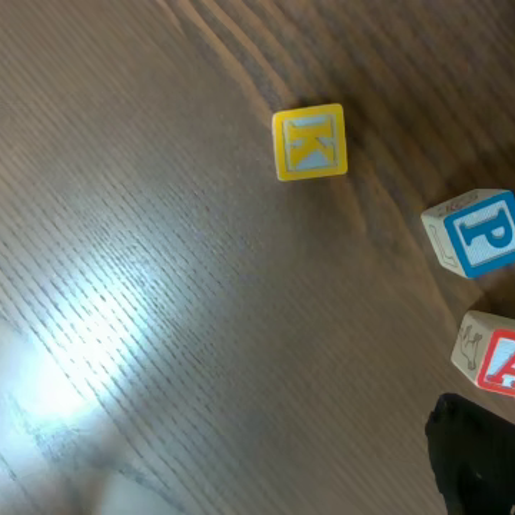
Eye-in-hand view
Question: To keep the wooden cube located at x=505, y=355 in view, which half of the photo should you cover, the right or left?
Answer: left

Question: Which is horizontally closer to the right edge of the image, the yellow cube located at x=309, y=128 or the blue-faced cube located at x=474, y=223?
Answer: the blue-faced cube

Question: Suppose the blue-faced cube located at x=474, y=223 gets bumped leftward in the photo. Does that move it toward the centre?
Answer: yes

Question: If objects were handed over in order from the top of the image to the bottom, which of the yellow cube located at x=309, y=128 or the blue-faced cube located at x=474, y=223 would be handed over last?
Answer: the blue-faced cube

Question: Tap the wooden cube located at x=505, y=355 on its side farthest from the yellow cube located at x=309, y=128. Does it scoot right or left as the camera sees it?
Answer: left

